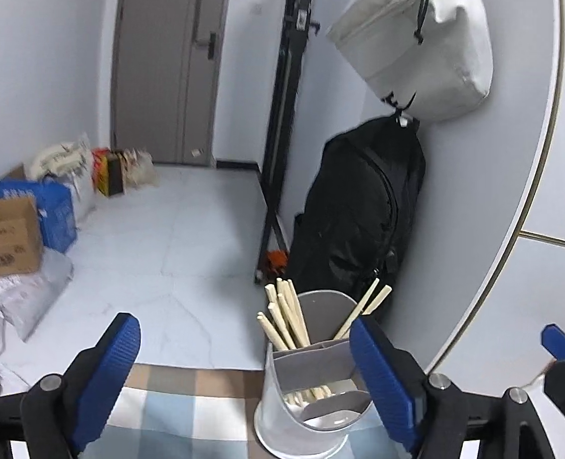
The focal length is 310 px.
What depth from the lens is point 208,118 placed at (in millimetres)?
2267

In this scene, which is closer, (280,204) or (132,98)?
(280,204)

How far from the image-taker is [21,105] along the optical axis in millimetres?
944

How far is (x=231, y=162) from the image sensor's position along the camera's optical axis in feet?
8.088

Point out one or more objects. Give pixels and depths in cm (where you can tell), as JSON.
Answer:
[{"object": "white utensil holder", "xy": [307, 404]}, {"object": "black backpack", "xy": [360, 203], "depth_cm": 46.5}, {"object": "checked cloth", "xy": [189, 439], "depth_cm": 28.3}]

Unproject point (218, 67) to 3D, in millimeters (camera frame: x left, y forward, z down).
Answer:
(454, 2085, -1232)

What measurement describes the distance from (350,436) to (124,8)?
269.6 cm

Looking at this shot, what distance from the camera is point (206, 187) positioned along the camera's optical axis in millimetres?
2051

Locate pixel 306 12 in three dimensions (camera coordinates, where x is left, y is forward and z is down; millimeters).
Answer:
(-92, 755, -641)

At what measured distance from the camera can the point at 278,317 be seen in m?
0.260

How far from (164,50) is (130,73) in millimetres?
320

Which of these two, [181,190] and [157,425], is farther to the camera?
[181,190]

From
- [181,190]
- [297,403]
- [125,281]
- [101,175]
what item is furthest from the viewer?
[181,190]

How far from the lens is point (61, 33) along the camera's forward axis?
1.124 metres

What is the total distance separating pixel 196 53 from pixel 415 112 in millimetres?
2125

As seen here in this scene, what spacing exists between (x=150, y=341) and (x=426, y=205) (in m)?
0.856

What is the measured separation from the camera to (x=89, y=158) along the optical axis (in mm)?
1319

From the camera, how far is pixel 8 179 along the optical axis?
0.875 meters
